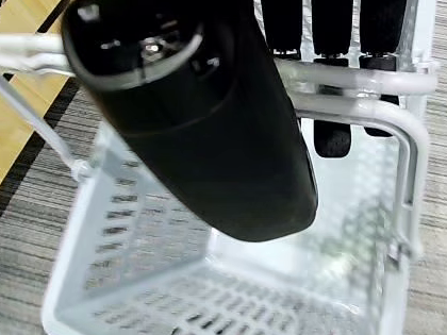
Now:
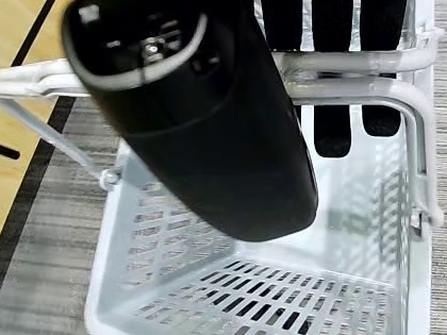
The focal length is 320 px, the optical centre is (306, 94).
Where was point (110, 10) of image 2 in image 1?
on the gripper
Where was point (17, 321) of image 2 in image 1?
out of view
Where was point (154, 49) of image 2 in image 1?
on the gripper
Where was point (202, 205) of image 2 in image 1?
on the gripper
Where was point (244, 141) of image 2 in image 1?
on the gripper
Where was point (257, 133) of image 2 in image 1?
on the gripper
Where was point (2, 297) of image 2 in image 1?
out of view
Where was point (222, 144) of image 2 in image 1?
on the gripper
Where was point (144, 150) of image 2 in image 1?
on the gripper
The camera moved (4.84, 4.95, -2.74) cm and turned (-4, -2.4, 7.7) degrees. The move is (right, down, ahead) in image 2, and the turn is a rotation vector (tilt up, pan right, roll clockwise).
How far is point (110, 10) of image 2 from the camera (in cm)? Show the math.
Match in image 1: it moves with the camera, so can't triangulate
Depth ≈ 5.7 cm
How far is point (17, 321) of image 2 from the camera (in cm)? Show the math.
Match in image 1: out of view, so can't triangulate
Depth ≈ 54.6 cm
